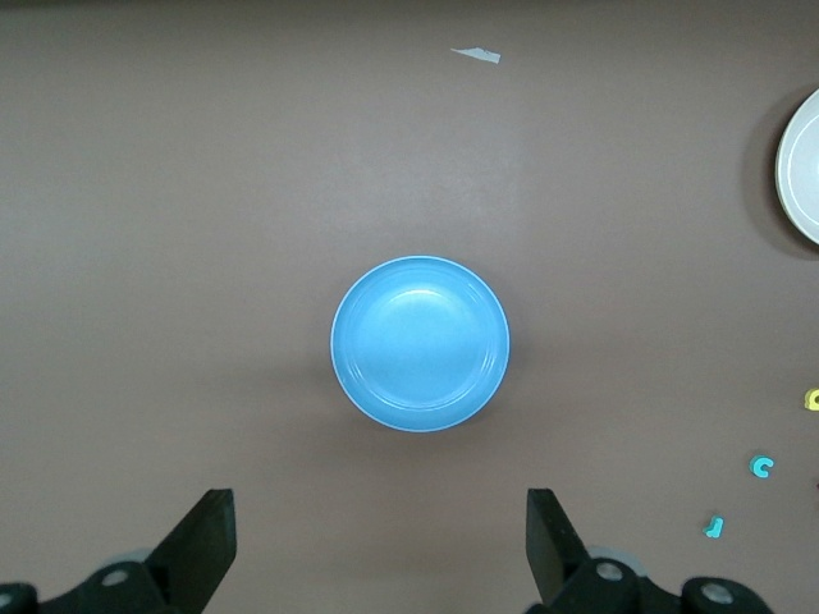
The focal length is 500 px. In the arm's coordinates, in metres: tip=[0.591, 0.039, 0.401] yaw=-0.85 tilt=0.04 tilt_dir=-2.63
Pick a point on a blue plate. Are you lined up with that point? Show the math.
Blue plate: pixel (419, 338)
Going straight down, the gripper lands at: (407, 322)
Error right in the picture ~ 0.012 m
Error up in the picture ~ -0.018 m
Picture right, in the arm's axes = (cos(yaw), sin(yaw)) = (cos(-0.85), sin(-0.85)) = (0.660, -0.751)
Picture up, in the arm's axes = (-sin(yaw), cos(yaw)) = (0.751, 0.660)
Move = error right * picture right + error up * picture up = 0.012 * (0.660, -0.751) + (-0.018) * (0.751, 0.660) = (-0.006, -0.021) m
New position = tip + move = (0.591, 0.039) + (-0.006, -0.021) = (0.585, 0.018) m
Distance to move = sqrt((-0.006)**2 + (-0.021)**2) = 0.022 m
Lined up (within 0.02 m)? 0.022 >= 0.02, so no
